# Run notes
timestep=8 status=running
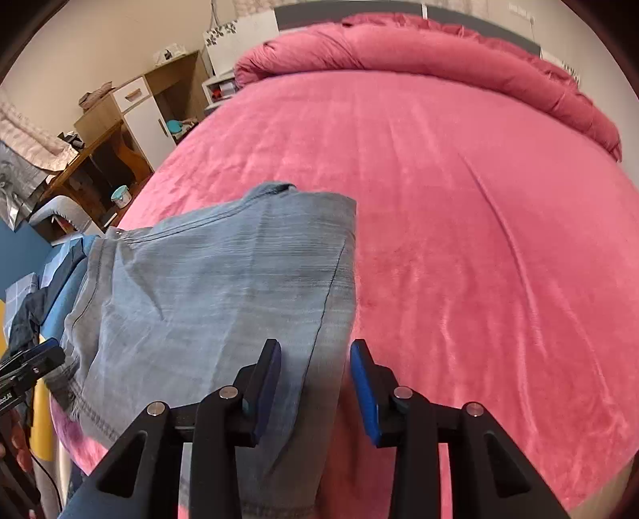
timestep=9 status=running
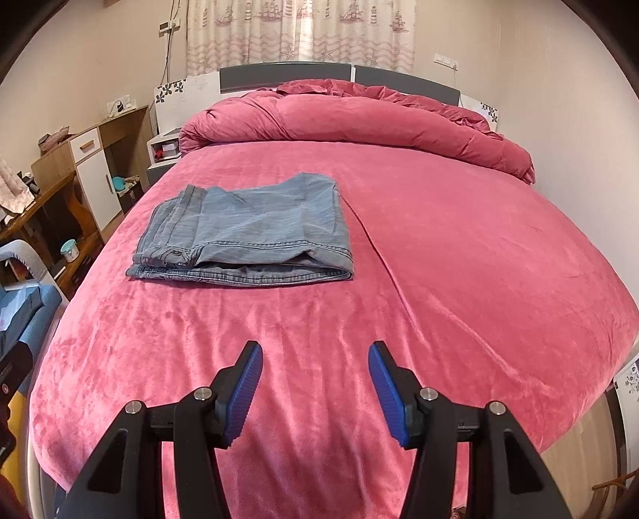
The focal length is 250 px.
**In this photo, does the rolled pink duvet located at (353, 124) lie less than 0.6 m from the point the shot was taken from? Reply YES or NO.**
NO

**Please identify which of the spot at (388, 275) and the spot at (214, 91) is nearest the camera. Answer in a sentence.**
Looking at the spot at (388, 275) and the spot at (214, 91), the camera sits closer to the spot at (388, 275).

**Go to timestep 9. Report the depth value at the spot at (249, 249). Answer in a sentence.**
The spot at (249, 249) appears at a camera distance of 0.296 m.

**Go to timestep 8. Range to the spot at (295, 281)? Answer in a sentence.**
The estimated depth of the spot at (295, 281) from the camera is 0.165 m.

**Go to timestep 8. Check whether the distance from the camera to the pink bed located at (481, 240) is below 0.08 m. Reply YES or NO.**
NO

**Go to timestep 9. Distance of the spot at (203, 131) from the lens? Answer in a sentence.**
The distance from the camera to the spot at (203, 131) is 0.808 m.

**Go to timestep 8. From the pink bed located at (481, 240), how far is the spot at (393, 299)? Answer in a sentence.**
The distance from the pink bed located at (481, 240) to the spot at (393, 299) is 0.105 m.

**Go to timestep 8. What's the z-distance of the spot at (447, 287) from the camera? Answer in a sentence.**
The spot at (447, 287) lies at roughly 0.165 m from the camera.

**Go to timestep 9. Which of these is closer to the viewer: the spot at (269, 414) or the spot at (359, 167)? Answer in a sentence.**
Of the spot at (269, 414) and the spot at (359, 167), the camera is closer to the spot at (269, 414).

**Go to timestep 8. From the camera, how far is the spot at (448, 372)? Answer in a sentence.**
The distance between the lens and the spot at (448, 372) is 0.132 m.

